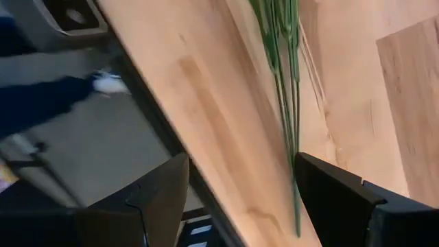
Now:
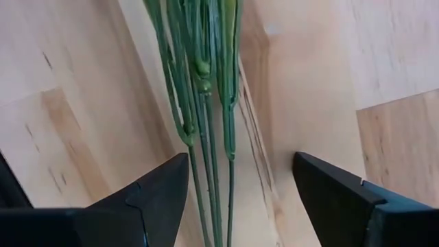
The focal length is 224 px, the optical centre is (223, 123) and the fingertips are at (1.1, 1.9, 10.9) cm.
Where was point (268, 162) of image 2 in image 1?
[319, 81]
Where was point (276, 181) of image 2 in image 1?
[327, 92]
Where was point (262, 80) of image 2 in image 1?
[314, 31]
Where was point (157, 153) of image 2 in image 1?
[250, 83]
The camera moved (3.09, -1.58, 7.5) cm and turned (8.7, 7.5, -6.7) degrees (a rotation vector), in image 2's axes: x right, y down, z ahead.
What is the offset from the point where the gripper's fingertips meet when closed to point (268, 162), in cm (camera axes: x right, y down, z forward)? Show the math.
Same point in image 1: (319, 81)
Lens distortion: small
With the camera's turn undone = (319, 81) rotated by (-8.7, -7.5, 6.7) degrees = (287, 126)
Shift in y = 126 - 162 = -36 px
Pixels from centre = 126 - 123 = 3 px
Depth = (focal length * move down - pixels from centre * move ahead) / shift = (224 * (-1.58) - 3 * 7.5) / (-36) = (-353.92 - 22.5) / (-36) = -376.42 / (-36) = 10.5 cm
Right of the camera = (x - centre x) * depth / focal length = (268 - 223) * 10.5 / 224 = 2.1 cm
Down from the camera = (y - centre y) * depth / focal length = (162 - 123) * 10.5 / 224 = 1.8 cm
Offset = (right, down, depth) - fingertips = (2.1, 1.8, 10.5) - (1.1, 1.9, 10.9) = (1.0, -0.1, -0.4) cm
Would closing now pinch that exact spot? yes
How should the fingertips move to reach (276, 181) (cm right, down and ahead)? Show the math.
Same point in image 1: (327, 92)
Lens distortion: small
With the camera's turn undone = (327, 92) rotated by (-8.7, -7.5, 6.7) degrees = (294, 137)
Shift in y = 137 - 181 = -44 px
Pixels from centre = 137 - 123 = 14 px
Depth = (focal length * move down - pixels from centre * move ahead) / shift = (224 * (-1.58) - 14 * 7.5) / (-44) = (-353.92 - 105) / (-44) = -458.92 / (-44) = 10.4 cm
Right of the camera = (x - centre x) * depth / focal length = (276 - 223) * 10.4 / 224 = 2.5 cm
Down from the camera = (y - centre y) * depth / focal length = (181 - 123) * 10.4 / 224 = 2.7 cm
Offset = (right, down, depth) - fingertips = (2.5, 2.7, 10.4) - (1.1, 1.9, 10.9) = (1.4, 0.8, -0.5) cm
Would closing now pinch that exact spot? yes
